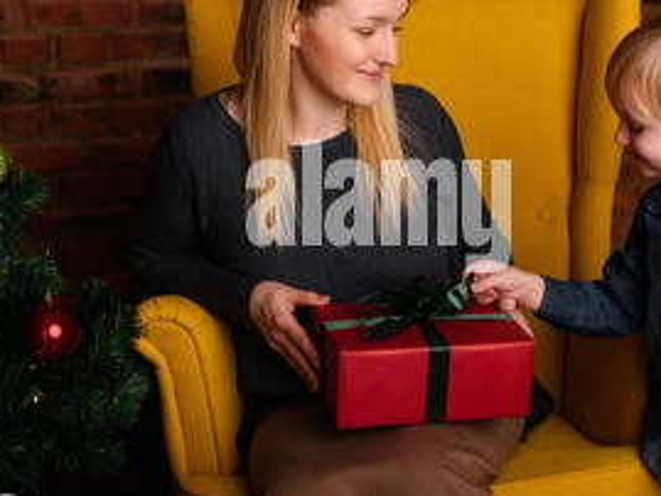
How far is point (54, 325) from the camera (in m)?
1.58
